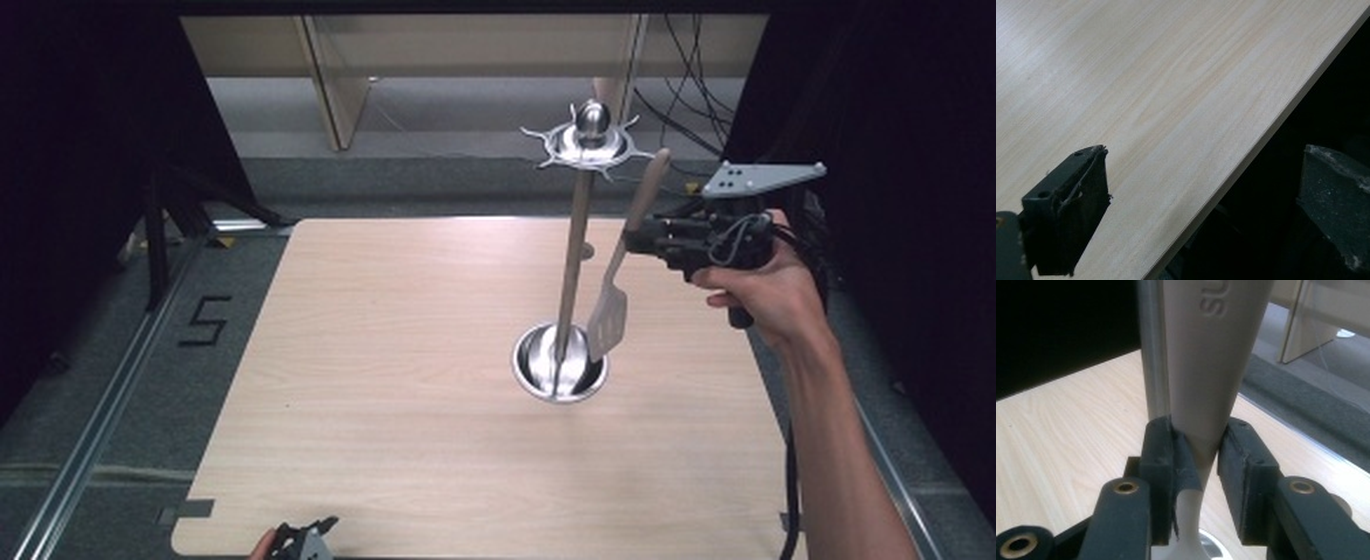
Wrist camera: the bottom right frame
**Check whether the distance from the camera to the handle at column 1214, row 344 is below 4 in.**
Yes

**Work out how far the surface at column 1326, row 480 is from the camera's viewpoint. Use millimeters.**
459

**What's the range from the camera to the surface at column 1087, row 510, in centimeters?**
41.1

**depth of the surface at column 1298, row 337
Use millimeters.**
1903

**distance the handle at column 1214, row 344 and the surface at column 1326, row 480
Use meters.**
0.453

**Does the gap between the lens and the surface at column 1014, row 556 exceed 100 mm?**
No

